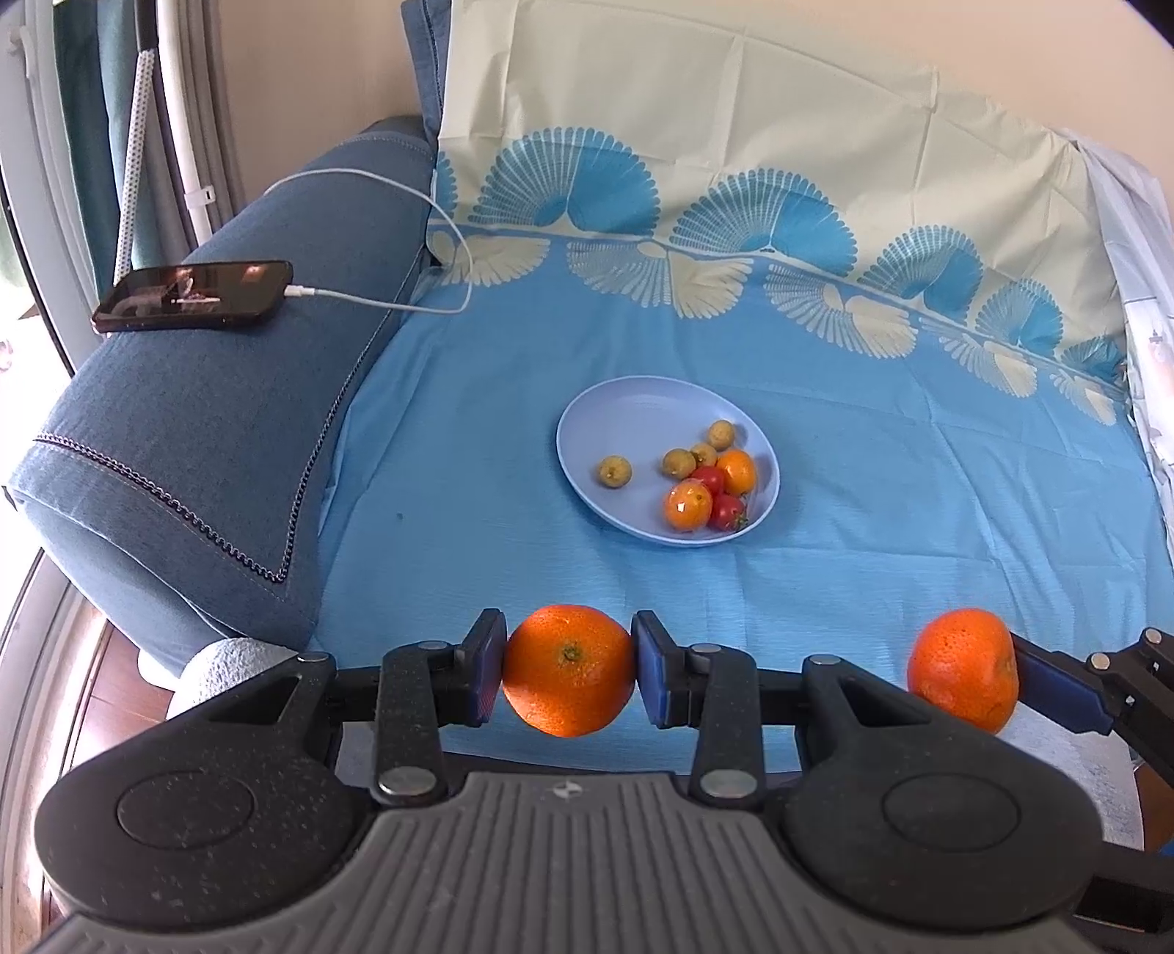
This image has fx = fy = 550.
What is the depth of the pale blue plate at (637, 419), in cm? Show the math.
True size ≈ 19.3 cm
Edges: (565, 409), (769, 511)
Apparent size = sqrt((769 - 565)^2 + (511 - 409)^2) = 228 px
Distance from the camera = focal length * true size / apparent size = 550 * 19.3 / 228 = 46.6 cm
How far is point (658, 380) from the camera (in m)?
0.508
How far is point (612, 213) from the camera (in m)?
0.678
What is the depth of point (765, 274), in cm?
66.9
